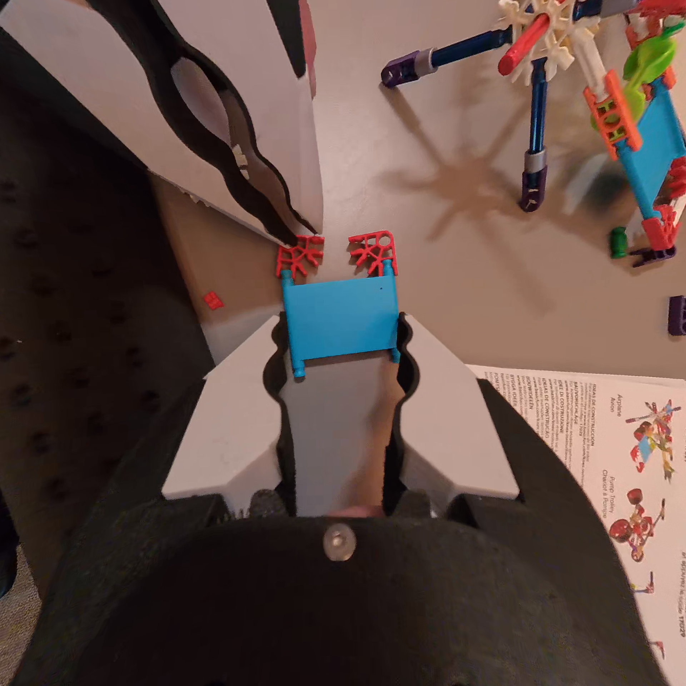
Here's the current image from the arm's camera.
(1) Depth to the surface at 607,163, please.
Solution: 176 millimeters
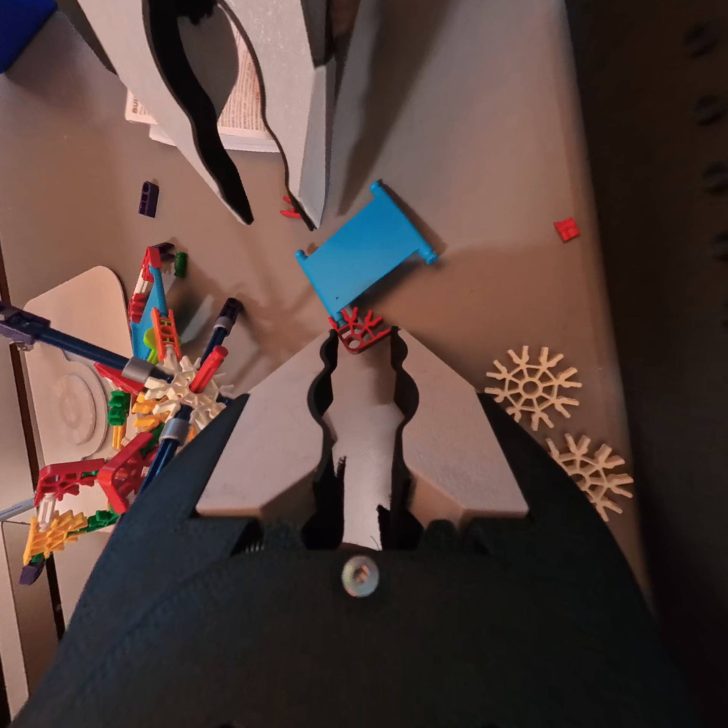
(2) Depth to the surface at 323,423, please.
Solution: 85 millimeters
